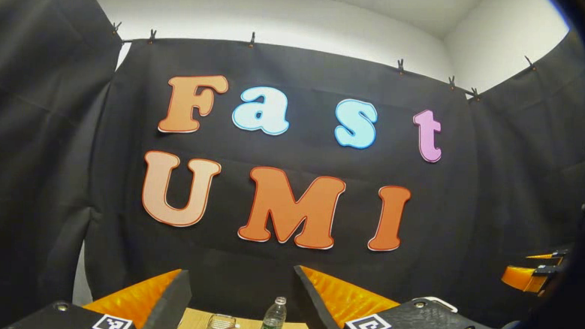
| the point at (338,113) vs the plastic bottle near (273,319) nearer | plastic bottle near (273,319) |
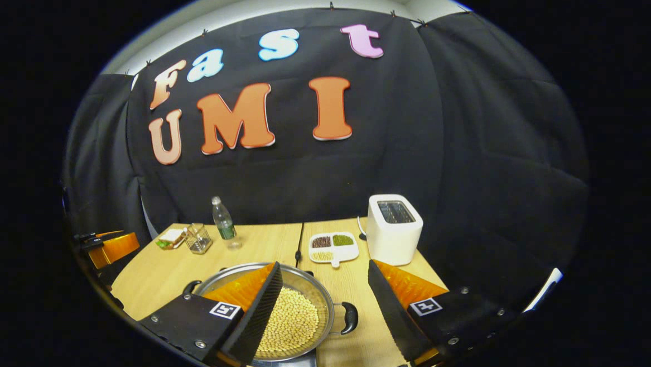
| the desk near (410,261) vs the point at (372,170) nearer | desk near (410,261) |
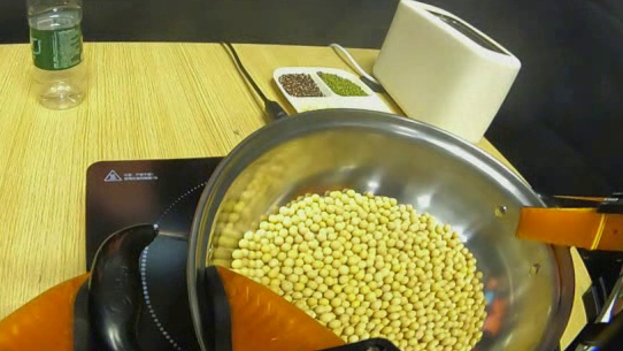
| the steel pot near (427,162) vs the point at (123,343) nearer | point at (123,343) |
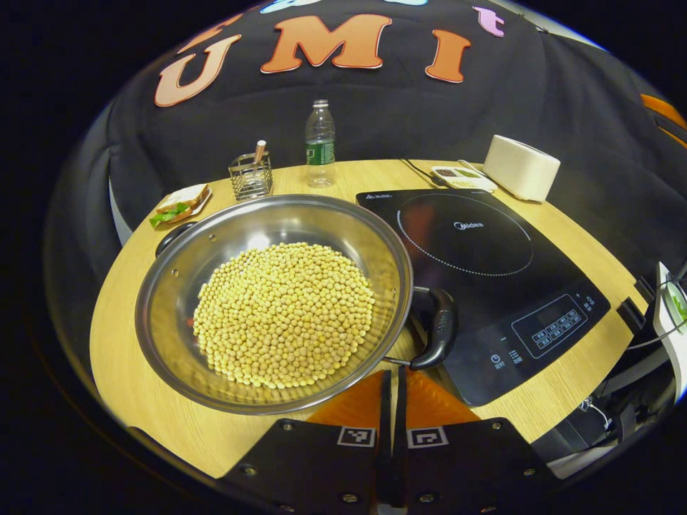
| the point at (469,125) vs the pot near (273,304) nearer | pot near (273,304) |
